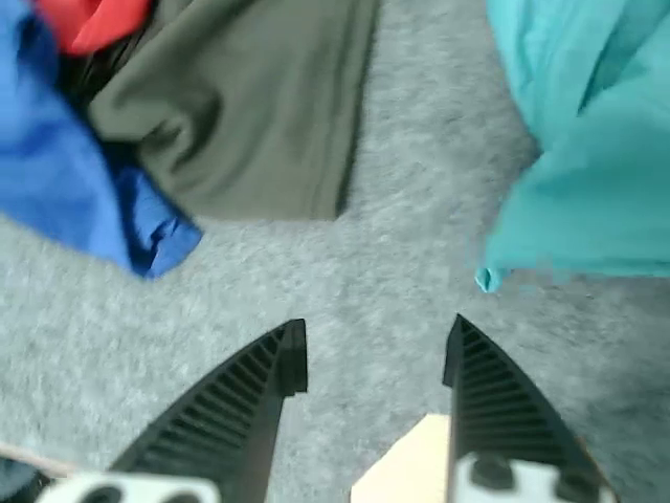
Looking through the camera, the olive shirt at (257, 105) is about 0.257 m away.
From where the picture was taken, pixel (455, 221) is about 0.243 m away.
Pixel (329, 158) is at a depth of 0.247 m.
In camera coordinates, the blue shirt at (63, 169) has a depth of 0.259 m.
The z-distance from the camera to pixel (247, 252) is 0.277 m.
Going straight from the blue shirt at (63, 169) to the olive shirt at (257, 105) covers 0.111 m.
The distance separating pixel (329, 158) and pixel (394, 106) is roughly 0.044 m.
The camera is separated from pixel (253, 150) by 0.260 m.
